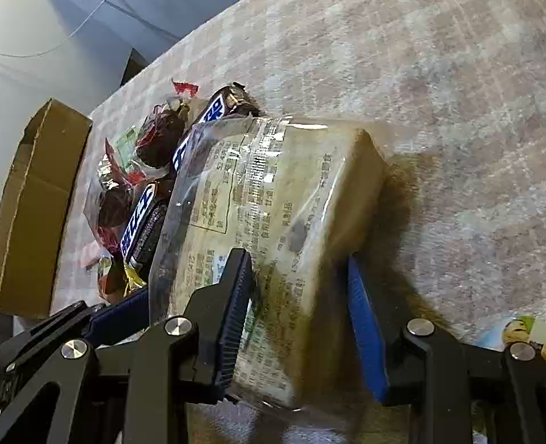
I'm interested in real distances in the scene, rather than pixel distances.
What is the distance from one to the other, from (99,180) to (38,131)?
178mm

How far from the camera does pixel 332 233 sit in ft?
0.362

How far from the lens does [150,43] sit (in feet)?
2.501

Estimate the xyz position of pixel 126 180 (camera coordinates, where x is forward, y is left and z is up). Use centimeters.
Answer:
(22.2, 10.0, 2.6)

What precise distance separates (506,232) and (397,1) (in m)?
0.141

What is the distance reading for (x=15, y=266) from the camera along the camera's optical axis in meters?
0.286

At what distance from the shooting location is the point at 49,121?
32.8 cm

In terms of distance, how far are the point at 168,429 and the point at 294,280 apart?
0.223 ft

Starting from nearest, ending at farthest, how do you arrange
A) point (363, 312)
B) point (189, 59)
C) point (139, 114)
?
point (363, 312), point (189, 59), point (139, 114)

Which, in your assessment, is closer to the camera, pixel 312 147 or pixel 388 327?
pixel 388 327

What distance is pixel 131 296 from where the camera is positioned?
6.22 inches

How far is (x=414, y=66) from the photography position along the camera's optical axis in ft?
0.473

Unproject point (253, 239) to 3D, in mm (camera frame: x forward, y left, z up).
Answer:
(126, 7, -6)

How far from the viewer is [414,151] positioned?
0.135m

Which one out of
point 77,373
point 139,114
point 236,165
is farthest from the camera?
point 139,114

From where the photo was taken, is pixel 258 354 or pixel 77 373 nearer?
pixel 77 373

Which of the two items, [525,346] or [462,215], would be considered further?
[462,215]

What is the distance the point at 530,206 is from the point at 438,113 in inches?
2.25

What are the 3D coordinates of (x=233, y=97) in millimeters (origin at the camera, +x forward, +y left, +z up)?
(187, 23, 69)

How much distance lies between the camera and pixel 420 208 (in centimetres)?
12.7

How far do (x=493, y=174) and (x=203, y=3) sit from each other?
0.757 m

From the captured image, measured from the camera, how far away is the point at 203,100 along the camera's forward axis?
0.227m

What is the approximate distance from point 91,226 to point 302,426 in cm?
20.1
